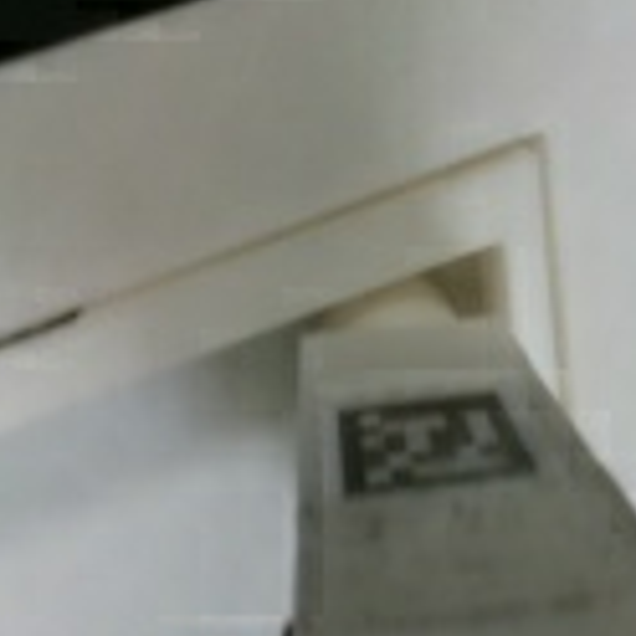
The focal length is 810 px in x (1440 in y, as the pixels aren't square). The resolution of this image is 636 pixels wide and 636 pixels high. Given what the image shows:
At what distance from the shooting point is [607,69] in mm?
124

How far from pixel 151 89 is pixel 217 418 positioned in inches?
1.72

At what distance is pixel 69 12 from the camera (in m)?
0.148

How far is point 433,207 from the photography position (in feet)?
0.413

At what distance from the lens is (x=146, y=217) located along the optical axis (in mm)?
124

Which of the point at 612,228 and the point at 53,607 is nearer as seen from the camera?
the point at 612,228

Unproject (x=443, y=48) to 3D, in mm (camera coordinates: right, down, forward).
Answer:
(19, -23, 123)

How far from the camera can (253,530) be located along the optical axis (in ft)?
0.514

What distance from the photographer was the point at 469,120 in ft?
0.409

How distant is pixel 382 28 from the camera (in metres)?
0.123

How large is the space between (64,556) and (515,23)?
9.8 centimetres

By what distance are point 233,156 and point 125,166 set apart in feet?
0.051

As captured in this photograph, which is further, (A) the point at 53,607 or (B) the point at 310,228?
(A) the point at 53,607

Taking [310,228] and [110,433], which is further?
[110,433]

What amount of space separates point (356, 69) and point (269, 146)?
0.015 m

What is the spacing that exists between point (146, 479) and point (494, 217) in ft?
0.232

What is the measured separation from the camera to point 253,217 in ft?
0.409

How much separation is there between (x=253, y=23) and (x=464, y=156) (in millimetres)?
34

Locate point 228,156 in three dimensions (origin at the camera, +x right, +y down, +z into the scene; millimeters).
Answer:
(-13, -14, 124)

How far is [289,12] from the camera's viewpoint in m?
0.122

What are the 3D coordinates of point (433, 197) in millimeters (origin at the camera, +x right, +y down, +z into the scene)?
(18, -11, 126)
